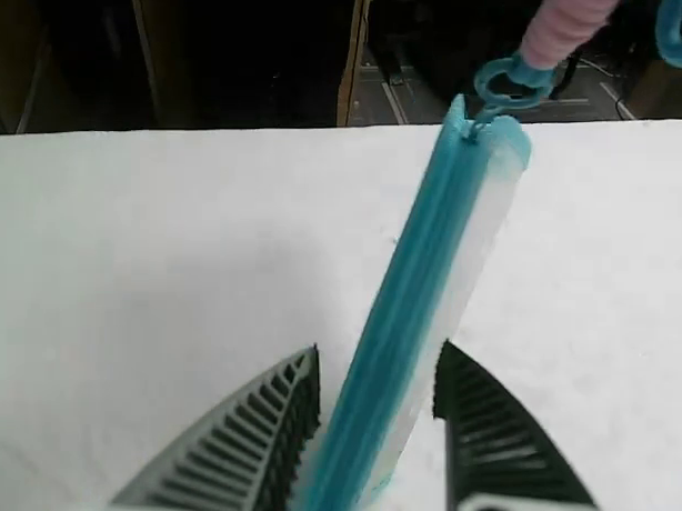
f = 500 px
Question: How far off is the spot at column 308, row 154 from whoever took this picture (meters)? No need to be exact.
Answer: 0.46 m

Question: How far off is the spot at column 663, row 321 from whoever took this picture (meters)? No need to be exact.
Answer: 0.37 m

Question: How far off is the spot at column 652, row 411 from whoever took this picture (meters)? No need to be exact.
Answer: 0.33 m

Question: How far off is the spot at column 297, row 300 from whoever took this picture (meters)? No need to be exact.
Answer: 0.37 m

